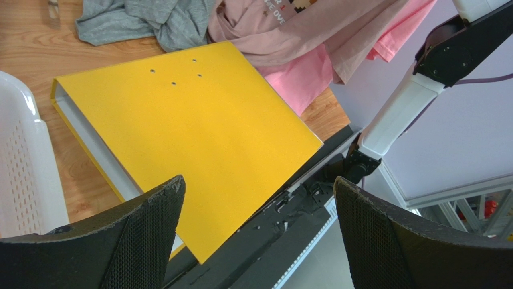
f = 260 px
Which vertical line of a 3x3 composition grid lies farther from the white basket at pixel [33, 205]: left or right?
right
In a list sorted by decreasing x-coordinate, would an object exactly at the image centre come before or after the yellow binder?
before
